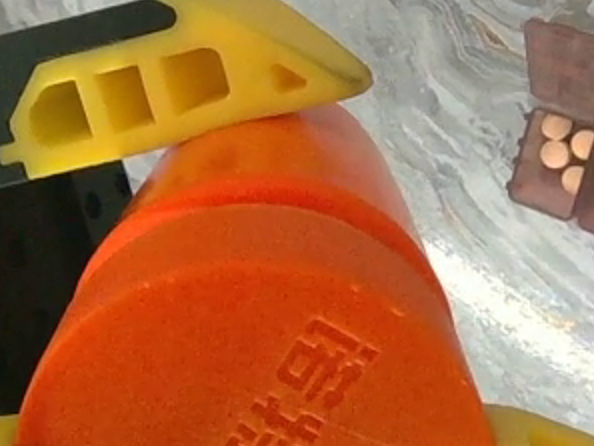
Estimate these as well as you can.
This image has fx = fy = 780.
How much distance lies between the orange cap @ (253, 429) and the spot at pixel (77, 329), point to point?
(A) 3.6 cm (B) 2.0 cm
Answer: B
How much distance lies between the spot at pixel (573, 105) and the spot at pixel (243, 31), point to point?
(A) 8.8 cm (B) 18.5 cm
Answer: B
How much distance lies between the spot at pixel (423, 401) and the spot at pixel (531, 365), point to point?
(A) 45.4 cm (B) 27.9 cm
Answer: B
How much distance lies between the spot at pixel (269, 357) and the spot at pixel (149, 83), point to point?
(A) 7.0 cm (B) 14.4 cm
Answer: A
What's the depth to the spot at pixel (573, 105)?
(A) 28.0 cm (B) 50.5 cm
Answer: A
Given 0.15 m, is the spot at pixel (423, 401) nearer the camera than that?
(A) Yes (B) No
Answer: A
